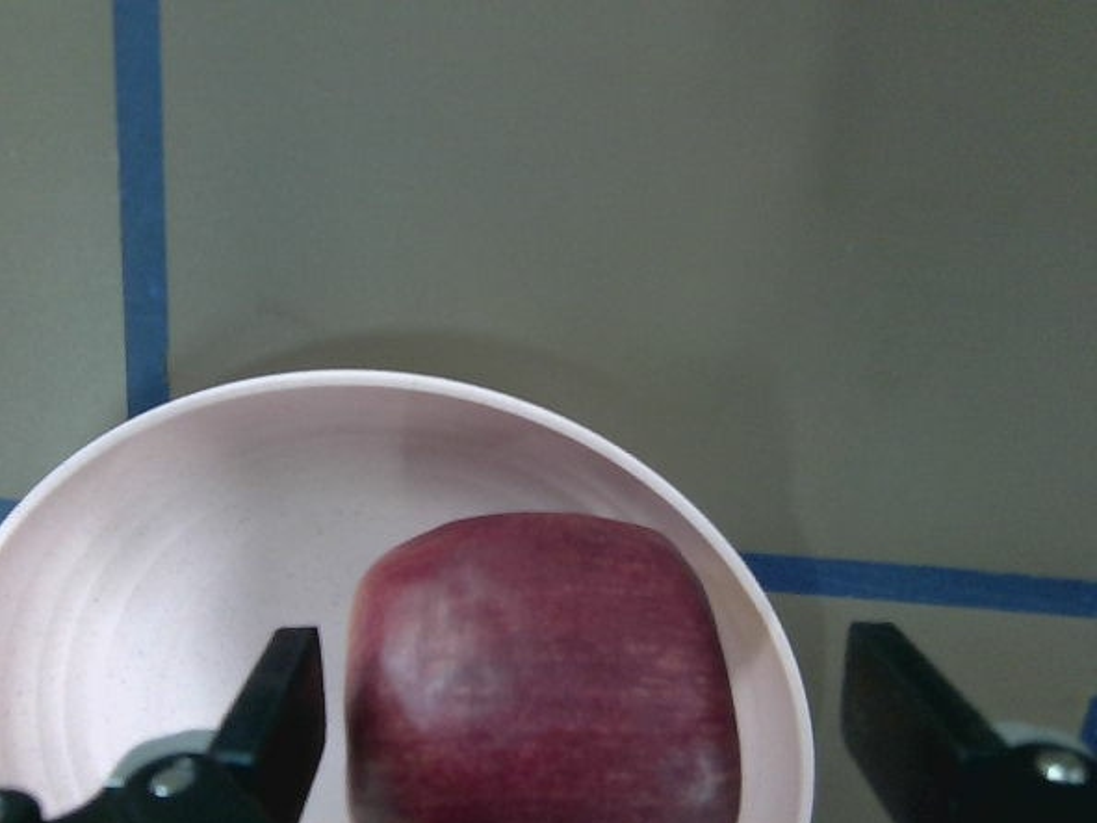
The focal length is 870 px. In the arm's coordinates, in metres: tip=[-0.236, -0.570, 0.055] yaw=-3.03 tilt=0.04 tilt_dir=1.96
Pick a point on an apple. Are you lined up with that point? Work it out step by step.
Apple: at (542, 732)
Where the gripper would land: (580, 653)
Offset right in the picture ≈ -0.007 m
Offset up in the picture ≈ 0.001 m
Picture right, in the arm's axes = (cos(yaw), sin(yaw)) = (cos(-3.03), sin(-3.03)) = (-0.994, -0.111)
Picture up, in the arm's axes = (-sin(yaw), cos(yaw)) = (0.111, -0.994)
Move = offset right × picture right + offset up × picture up = -0.007 × (-0.994, -0.111) + 0.001 × (0.111, -0.994) = (0.007, 0.000) m
Goal = tip + move = (-0.236, -0.570) + (0.007, 0.000) = (-0.229, -0.570) m
Distance to move = √(0.007² + 0.000²) = 0.007 m
Lined up (within 0.02 m)? 0.007 < 0.02, so yes
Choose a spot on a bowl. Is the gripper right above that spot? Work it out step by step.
Bowl: at (225, 519)
Where the gripper would land: (580, 653)
Offset right in the picture ≈ -0.079 m
Offset up in the picture ≈ 0.012 m
Picture right, in the arm's axes = (cos(yaw), sin(yaw)) = (cos(-3.03), sin(-3.03)) = (-0.994, -0.111)
Picture up, in the arm's axes = (-sin(yaw), cos(yaw)) = (0.111, -0.994)
Move = offset right × picture right + offset up × picture up = -0.079 × (-0.994, -0.111) + 0.012 × (0.111, -0.994) = (0.080, -0.003) m
Goal = tip + move = (-0.236, -0.570) + (0.080, -0.003) = (-0.156, -0.573) m
Distance to move = √(0.080² + (-0.003)²) = 0.080 m
Lined up (within 0.02 m)? 0.080 ≥ 0.02, so no
